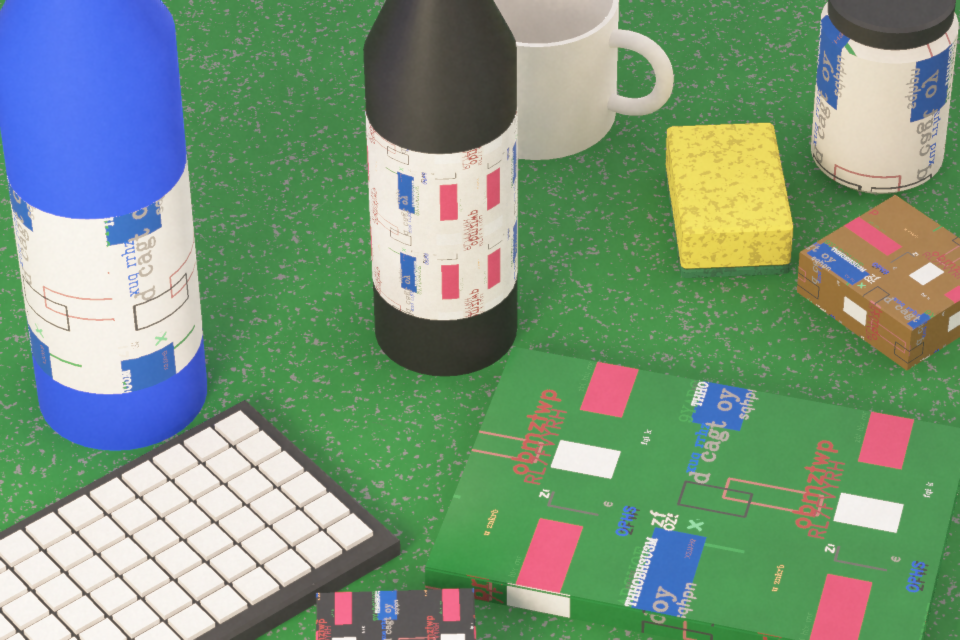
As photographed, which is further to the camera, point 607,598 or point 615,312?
point 615,312

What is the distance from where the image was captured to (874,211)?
1.726m

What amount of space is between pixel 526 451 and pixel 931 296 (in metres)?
0.235

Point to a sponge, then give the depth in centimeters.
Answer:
(728, 200), 172.8 centimeters

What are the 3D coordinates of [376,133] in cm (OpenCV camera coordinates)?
(-5.1, -9.3, 158.9)

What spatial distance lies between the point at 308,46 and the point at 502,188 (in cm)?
31.5

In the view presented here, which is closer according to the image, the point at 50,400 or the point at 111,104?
the point at 111,104

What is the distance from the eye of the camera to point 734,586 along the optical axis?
1.543 metres

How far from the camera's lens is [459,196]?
5.234 ft

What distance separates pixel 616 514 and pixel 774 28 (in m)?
0.430

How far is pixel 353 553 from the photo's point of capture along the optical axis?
1.563 metres

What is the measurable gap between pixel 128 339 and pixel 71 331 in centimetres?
2.8

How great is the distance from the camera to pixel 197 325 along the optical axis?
5.337 ft

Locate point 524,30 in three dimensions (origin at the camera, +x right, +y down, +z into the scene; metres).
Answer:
(0.026, -0.168, 1.857)

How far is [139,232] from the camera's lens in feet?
5.076

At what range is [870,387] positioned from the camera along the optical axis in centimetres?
166.7

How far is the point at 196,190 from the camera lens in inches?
70.51

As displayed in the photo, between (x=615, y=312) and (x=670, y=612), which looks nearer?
(x=670, y=612)
